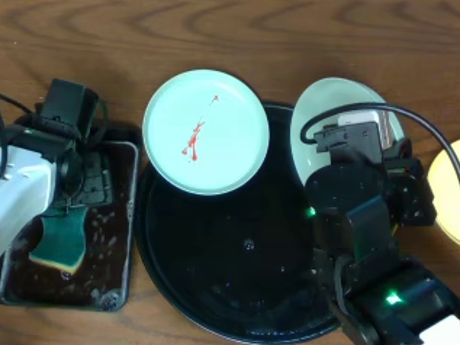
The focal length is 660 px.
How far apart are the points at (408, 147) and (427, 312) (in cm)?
24.1
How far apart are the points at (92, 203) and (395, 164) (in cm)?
35.9
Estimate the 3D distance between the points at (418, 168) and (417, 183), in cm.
1.6
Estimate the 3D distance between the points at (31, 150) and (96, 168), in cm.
20.3
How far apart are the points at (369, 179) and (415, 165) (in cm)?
10.0
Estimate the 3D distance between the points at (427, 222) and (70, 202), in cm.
40.7
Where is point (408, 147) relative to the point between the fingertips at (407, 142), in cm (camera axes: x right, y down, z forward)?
-0.1, 0.5, -0.7
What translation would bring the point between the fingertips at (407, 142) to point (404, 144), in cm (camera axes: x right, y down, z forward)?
-1.1, 0.3, -1.9
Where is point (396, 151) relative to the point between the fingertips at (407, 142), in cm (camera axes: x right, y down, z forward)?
-3.0, 1.3, -4.9
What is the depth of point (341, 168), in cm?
57.9
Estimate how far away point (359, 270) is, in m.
0.569
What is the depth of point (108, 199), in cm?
84.4
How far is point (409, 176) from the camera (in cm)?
62.6
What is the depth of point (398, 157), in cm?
65.8
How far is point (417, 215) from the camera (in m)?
0.653
